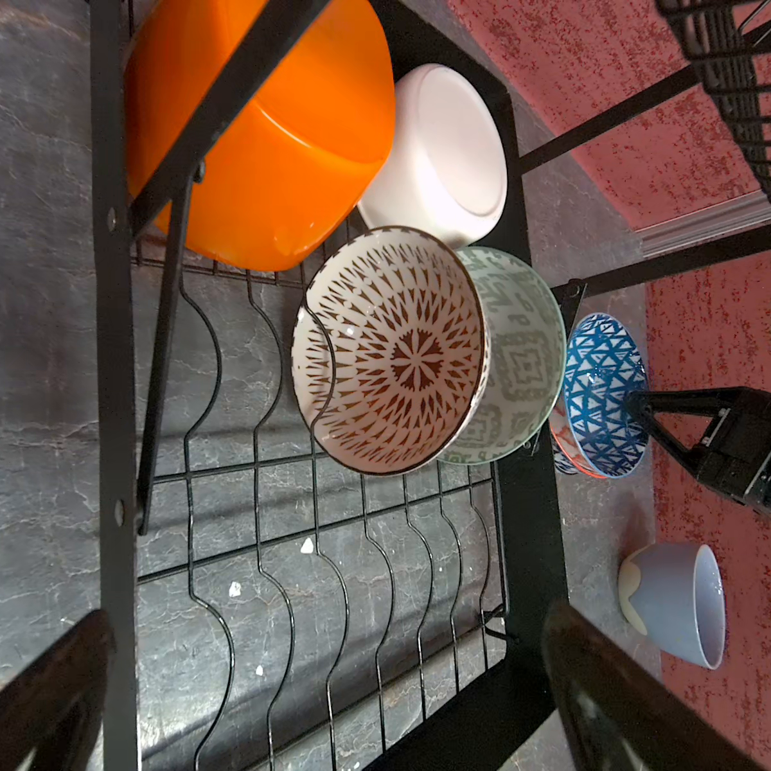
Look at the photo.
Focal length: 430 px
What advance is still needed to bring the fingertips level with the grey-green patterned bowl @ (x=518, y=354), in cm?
18cm
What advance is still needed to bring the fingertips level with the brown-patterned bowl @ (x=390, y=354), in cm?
18cm
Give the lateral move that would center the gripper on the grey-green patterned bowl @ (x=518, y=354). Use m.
right 0.12m
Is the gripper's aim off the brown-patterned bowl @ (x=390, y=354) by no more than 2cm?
no
